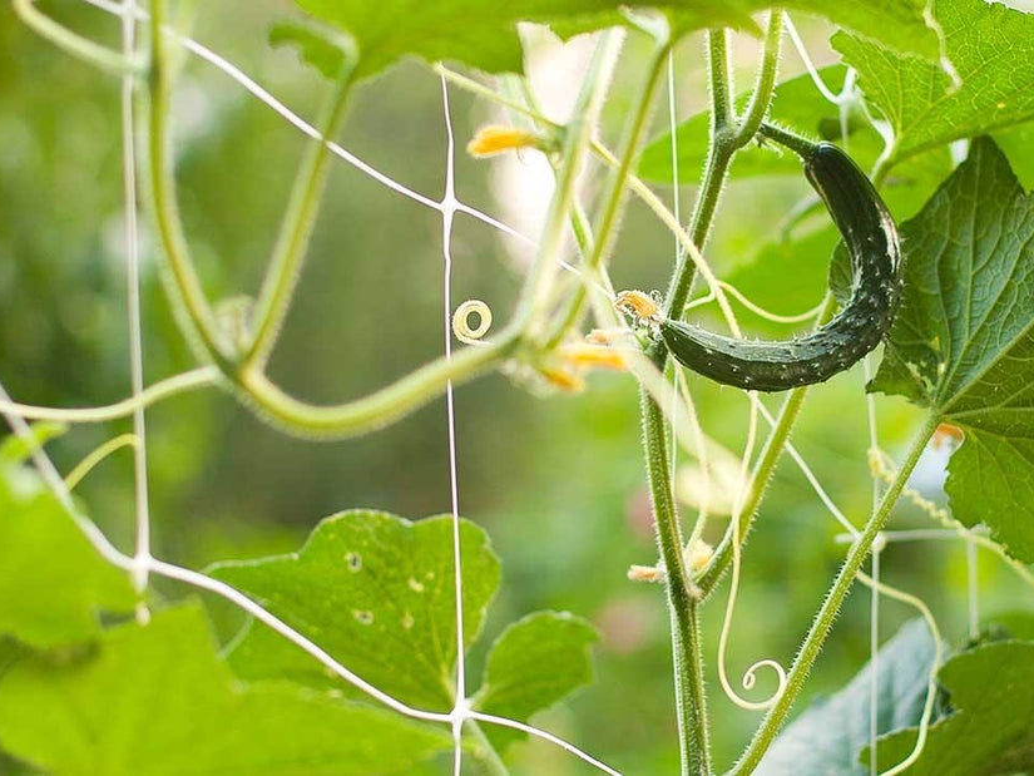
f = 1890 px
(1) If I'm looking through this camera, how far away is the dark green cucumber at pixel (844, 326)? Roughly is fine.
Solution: Roughly 23 in.
